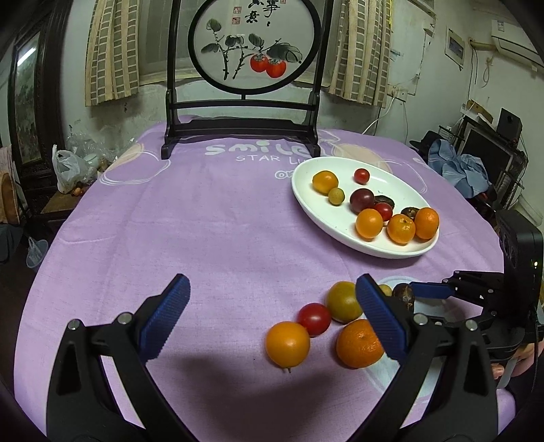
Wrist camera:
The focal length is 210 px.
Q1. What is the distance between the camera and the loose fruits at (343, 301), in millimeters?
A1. 162

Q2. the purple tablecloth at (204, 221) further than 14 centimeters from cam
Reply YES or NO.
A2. YES

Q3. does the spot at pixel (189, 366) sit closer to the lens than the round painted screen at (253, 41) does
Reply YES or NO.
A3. YES

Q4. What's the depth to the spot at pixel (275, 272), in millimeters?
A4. 213

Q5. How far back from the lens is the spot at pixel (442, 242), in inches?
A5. 10.7

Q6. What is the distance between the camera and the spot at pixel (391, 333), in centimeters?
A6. 6.5

